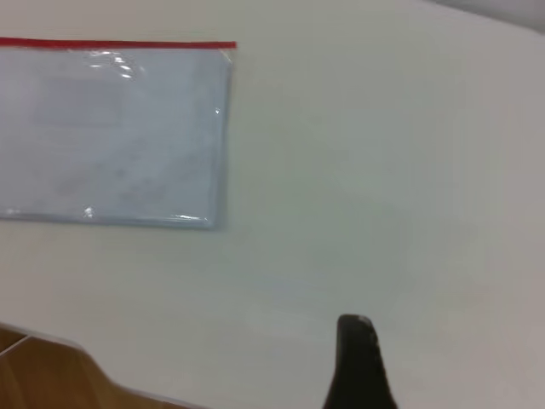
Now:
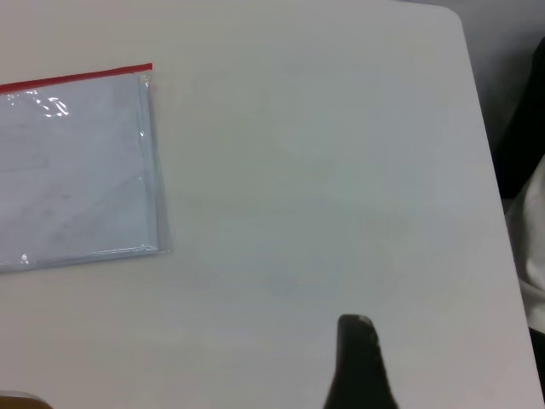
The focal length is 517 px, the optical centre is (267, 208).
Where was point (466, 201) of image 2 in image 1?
[531, 231]
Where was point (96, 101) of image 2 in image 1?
[178, 72]
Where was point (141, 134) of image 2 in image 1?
[217, 111]
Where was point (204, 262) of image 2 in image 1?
[258, 245]
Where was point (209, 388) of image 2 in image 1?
[245, 367]
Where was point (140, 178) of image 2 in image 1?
[208, 153]
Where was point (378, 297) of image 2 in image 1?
[425, 311]
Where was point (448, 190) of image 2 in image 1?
[514, 216]
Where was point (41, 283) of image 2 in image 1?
[101, 237]
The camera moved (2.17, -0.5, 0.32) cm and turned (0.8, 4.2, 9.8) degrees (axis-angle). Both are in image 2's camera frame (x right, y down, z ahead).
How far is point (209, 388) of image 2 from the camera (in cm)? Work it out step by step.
Same point in image 1: (245, 367)
Lens distortion: small
Without the rotation = (245, 367) rotated by (-0.8, -4.2, -9.8) degrees = (235, 380)
Parallax in x = 235 − 209 = 26 px
Pixels from centre = 235 − 267 = -32 px
Depth = (focal length × move right − pixels from centre × move ahead) / parallax = (517 × 2.17 − (-32) × 0.32) / 26 = (1121.89 − (-10.24)) / 26 = 1132.13 / 26 = 43.5 cm
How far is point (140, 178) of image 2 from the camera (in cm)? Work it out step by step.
Same point in image 1: (208, 153)
Lens distortion: small
Without the rotation = (208, 153) rotated by (-0.8, -4.2, -9.8) degrees = (161, 174)
Parallax in x = 161 − 140 = 21 px
Pixels from centre = 161 − 267 = -106 px
Depth = (focal length × move right − pixels from centre × move ahead) / parallax = (517 × 2.17 − (-106) × 0.32) / 21 = (1121.89 − (-33.92)) / 21 = 1155.81 / 21 = 55.0 cm
